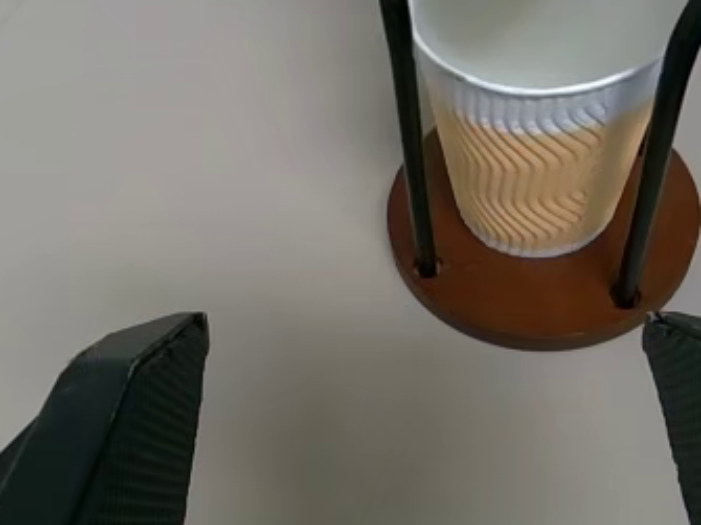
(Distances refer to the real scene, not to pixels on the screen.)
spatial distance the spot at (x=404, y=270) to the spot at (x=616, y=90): 0.107 m
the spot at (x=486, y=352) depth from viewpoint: 0.273 m
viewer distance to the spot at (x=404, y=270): 0.285 m
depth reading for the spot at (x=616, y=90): 0.198 m
